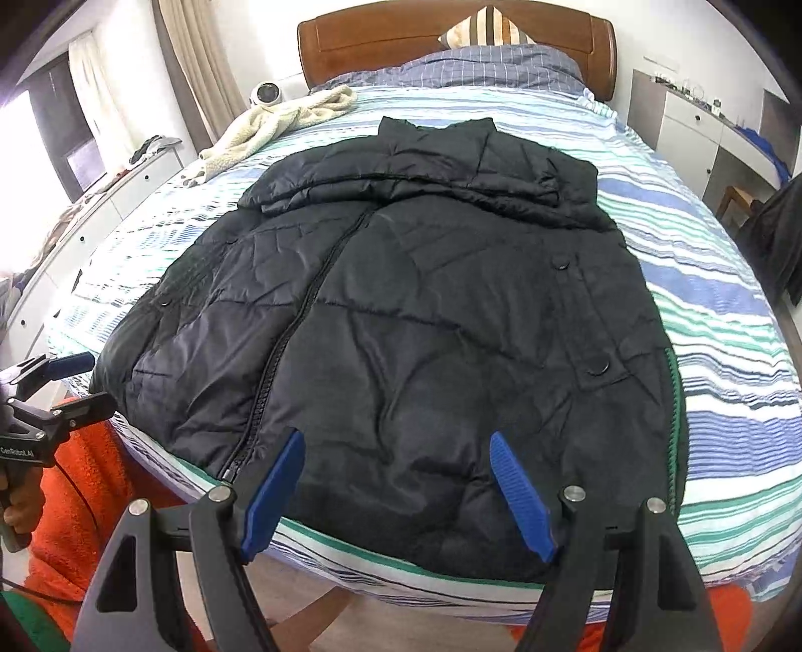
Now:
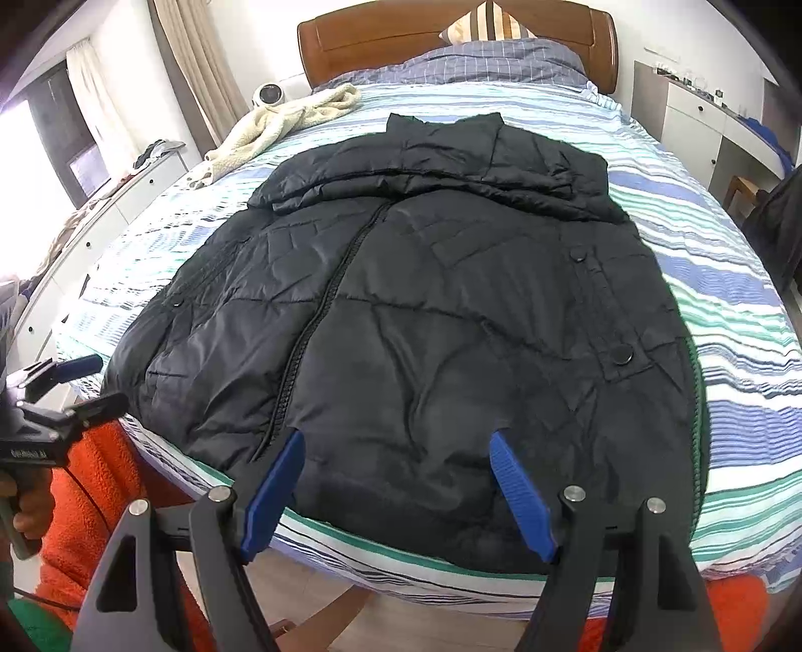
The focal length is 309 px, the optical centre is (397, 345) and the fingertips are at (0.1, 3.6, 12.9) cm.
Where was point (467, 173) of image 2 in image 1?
[452, 179]
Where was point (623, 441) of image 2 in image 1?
[594, 451]
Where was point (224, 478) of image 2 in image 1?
[204, 475]
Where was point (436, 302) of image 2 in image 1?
[411, 309]
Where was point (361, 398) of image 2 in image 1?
[334, 402]
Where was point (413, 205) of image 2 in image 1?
[396, 211]
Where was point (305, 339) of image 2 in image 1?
[283, 343]
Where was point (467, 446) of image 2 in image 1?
[434, 451]
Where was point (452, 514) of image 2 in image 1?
[416, 518]
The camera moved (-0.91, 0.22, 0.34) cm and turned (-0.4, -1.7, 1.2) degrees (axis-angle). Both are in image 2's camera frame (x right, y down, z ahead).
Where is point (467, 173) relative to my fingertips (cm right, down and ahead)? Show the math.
Match in image 1: (452, 179)
Lens distortion: too large to triangulate
Depth ~ 26.9 cm
Right of the camera ~ 7.0 cm
Down from the camera ~ -17.2 cm
From the fingertips = (right, down, depth) - fingertips = (7.0, -17.2, 26.9) - (0.1, 3.6, 12.9) = (6.9, -20.8, 14.0) cm
Is that point where the fingertips would close? no
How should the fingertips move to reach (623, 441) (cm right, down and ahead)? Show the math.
Match in image 1: (594, 451)
Lens distortion: too large to triangulate
Depth ~ 10.5 cm
Right of the camera ~ 10.0 cm
Down from the camera ~ 4.3 cm
From the fingertips = (right, down, depth) - fingertips = (10.0, 4.3, 10.5) - (0.1, 3.6, 12.9) = (9.9, 0.7, -2.4) cm
Is that point where the fingertips would close? no
